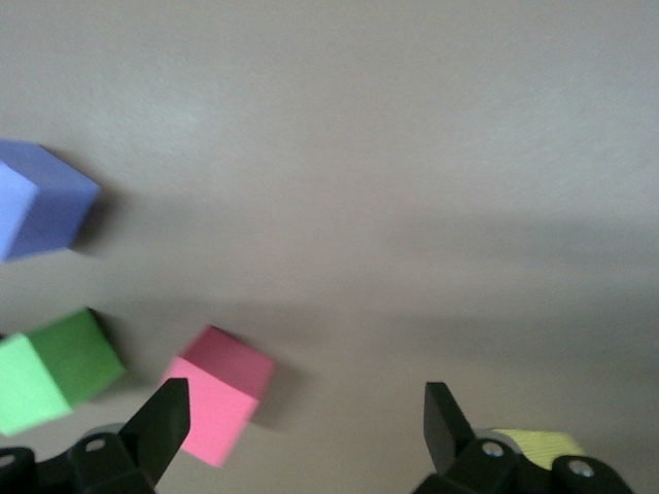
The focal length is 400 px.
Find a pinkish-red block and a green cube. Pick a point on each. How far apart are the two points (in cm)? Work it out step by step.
Pinkish-red block: pixel (228, 375), depth ~ 26.7 cm
Green cube: pixel (60, 364), depth ~ 27.4 cm
Difference in the image plane ~ 11.9 cm
Depth difference = 27.4 - 26.7 = 0.7 cm
Distance = sqrt(difference in the image plane**2 + depth difference**2) = sqrt(11.9**2 + 0.7**2) = 11.9 cm
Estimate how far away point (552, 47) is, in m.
0.263
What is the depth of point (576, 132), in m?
0.271
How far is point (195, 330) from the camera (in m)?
0.316
